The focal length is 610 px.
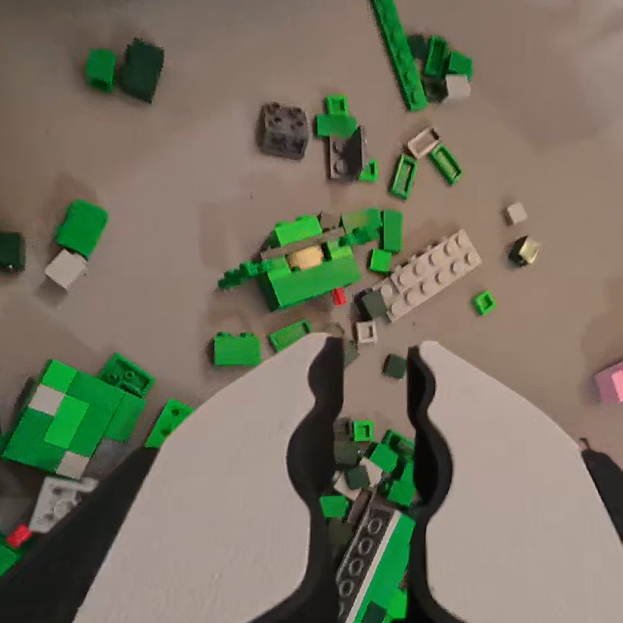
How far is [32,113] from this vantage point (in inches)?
8.67

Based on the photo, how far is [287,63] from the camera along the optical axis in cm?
24.5

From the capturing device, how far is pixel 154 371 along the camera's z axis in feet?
0.711

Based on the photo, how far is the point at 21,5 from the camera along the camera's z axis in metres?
0.225

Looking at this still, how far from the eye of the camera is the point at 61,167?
8.65 inches

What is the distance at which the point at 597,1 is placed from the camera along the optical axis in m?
0.287

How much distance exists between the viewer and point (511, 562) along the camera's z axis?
7.0 cm
